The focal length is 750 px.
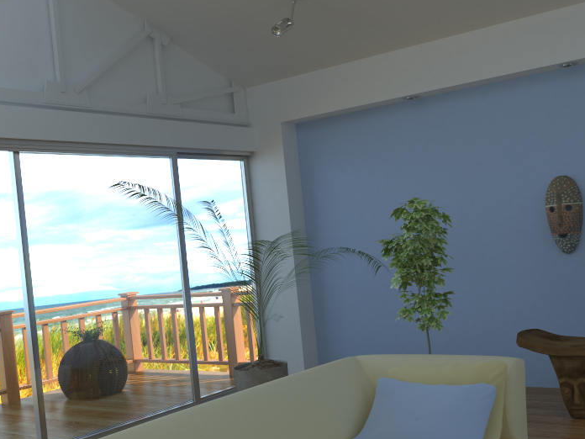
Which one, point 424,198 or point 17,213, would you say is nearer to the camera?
point 17,213

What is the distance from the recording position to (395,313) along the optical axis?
5896 mm

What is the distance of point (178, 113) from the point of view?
587 cm

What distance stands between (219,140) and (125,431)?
3.93m

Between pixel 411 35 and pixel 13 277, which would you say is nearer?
pixel 13 277

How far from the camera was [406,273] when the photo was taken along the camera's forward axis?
4355 millimetres

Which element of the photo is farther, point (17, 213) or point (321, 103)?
point (321, 103)

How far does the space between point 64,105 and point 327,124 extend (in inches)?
84.5

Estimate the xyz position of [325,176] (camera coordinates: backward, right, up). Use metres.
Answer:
(-6.27, 0.28, 0.36)

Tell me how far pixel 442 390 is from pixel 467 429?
0.22 meters

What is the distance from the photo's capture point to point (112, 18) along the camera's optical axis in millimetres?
5524

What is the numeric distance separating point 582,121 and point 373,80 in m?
1.59

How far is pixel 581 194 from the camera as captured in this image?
495 cm

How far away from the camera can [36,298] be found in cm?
481

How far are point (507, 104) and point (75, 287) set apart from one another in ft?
10.6

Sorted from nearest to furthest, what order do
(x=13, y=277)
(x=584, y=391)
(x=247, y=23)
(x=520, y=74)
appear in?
(x=584, y=391) → (x=13, y=277) → (x=520, y=74) → (x=247, y=23)

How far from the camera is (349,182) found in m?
6.13

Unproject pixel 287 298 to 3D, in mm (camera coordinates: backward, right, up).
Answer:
(-6320, -37, -667)

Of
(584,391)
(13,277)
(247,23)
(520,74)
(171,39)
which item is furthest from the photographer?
(171,39)

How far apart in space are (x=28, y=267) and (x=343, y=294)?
254 centimetres

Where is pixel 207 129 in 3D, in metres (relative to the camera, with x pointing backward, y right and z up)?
(-6.03, -0.68, 0.72)

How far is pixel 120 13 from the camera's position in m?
5.59

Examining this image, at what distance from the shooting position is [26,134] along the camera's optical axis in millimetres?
4785
